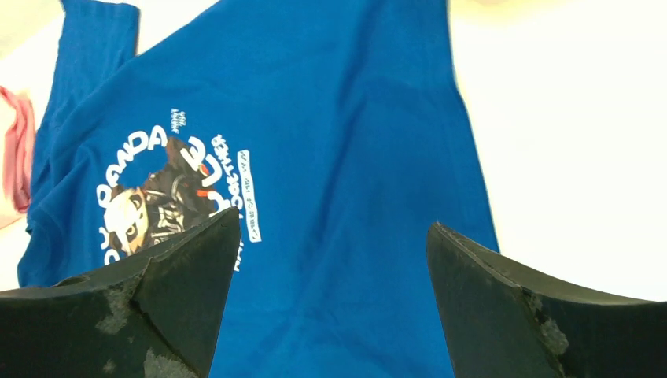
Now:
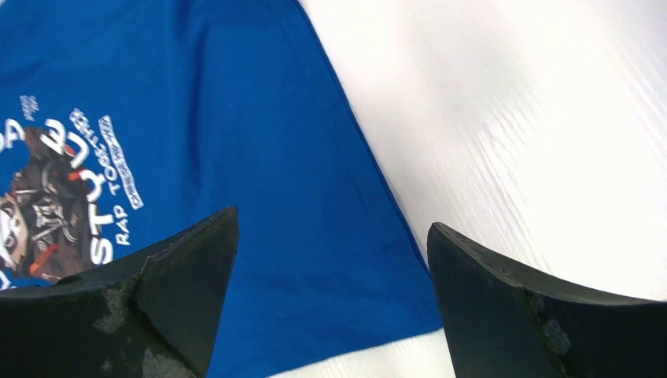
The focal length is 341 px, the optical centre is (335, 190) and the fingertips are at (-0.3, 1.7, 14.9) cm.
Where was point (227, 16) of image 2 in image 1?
[389, 96]
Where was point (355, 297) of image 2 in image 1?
out of view
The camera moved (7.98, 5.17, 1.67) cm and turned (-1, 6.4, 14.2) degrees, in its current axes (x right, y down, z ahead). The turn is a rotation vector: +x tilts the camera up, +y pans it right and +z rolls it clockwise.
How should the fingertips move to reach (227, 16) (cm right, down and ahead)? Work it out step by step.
In image 1: (389, 96)
Lens distortion: small
With the camera's turn undone = (389, 96) rotated by (1, -6.4, -14.2) degrees = (326, 85)
Shift in x = 326 - 227 = 99 px
Pixels from centre = 326 - 335 = -9 px
Depth = (focal length · move right - pixels from centre · move ahead) / shift = (341 · 7.98 - (-9) · 1.67) / 99 = (2721.18 - (-15.03)) / 99 = 2736.21 / 99 = 27.6 cm
Right of the camera = (x - centre x) · depth / focal length = (227 - 335) · 27.6 / 341 = -8.7 cm
Down from the camera = (y - centre y) · depth / focal length = (16 - 190) · 27.6 / 341 = -14.1 cm
From the fingertips = (right, down, depth) - fingertips = (-8.7, -14.1, 27.6) - (-0.3, 1.7, 14.9) = (-8.4, -15.8, 12.7) cm
If I closed now, would that point be between the fingertips? no
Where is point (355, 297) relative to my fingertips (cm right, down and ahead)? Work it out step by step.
In image 1: out of view, so can't triangulate
Depth by eye ≈ 25.1 cm
Right of the camera = (x - centre x) · depth / focal length = (355 - 335) · 25.1 / 341 = 1.5 cm
Down from the camera = (y - centre y) · depth / focal length = (297 - 190) · 25.1 / 341 = 7.9 cm
From the fingertips = (right, down, depth) - fingertips = (1.5, 7.9, 25.1) - (-0.3, 1.7, 14.9) = (1.8, 6.2, 10.2) cm
If I closed now, would that point be between the fingertips? no
